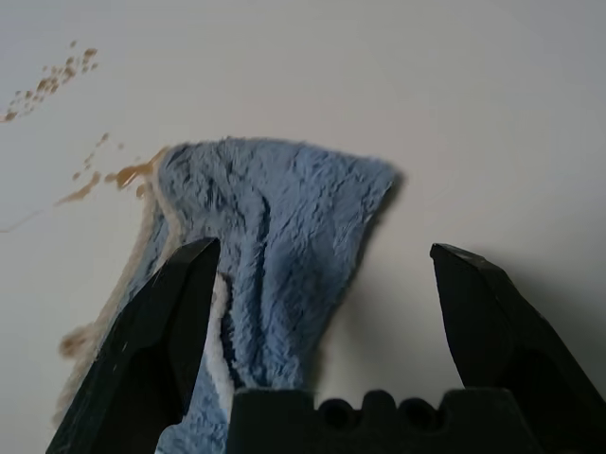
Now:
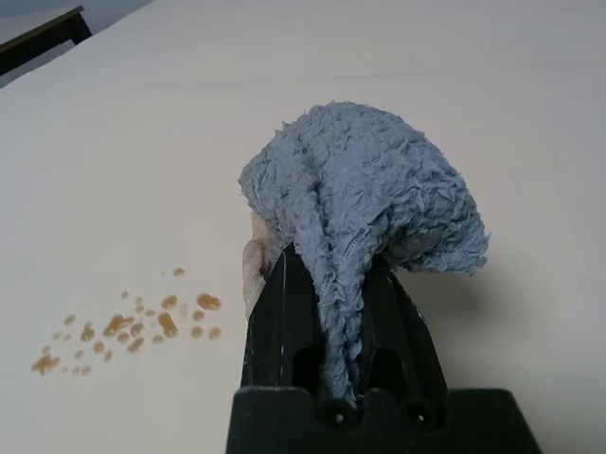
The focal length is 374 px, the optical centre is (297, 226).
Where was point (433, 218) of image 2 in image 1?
moved
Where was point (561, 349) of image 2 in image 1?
[244, 27]
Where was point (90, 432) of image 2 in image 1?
[33, 157]
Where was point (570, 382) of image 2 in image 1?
[242, 41]
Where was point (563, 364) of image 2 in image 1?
[242, 34]
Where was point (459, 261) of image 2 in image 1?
moved
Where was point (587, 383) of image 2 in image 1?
[248, 39]
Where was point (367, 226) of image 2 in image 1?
moved
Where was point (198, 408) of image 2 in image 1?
[80, 125]
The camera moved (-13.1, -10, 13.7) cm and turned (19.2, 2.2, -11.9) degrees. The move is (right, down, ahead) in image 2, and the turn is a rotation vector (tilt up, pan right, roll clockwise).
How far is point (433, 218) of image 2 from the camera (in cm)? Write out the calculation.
In image 1: it moved, so can't triangulate
Depth by eye ≈ 9.9 cm
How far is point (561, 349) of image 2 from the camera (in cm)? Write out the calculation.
In image 1: (244, 27)
Lens distortion: small
Corrected for the turn = (244, 27) rotated by (-19.2, -2.2, 11.9) degrees = (262, 160)
Parallax in x = 262 − 561 = -299 px
Pixels from centre = 262 − 297 = -35 px
Depth = (focal length × move right − pixels from centre × move ahead) ÷ parallax = (374 × (-13.1) − (-35) × 13.7) ÷ (-299) = (-4899.4 − (-479.5)) ÷ (-299) = -4419.9 ÷ (-299) = 14.8 cm
